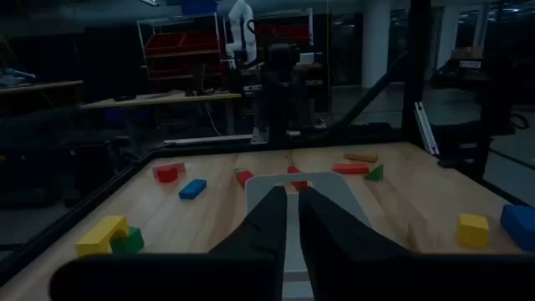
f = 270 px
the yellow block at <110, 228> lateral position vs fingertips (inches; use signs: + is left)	+8.4
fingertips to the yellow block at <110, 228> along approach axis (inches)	7.5
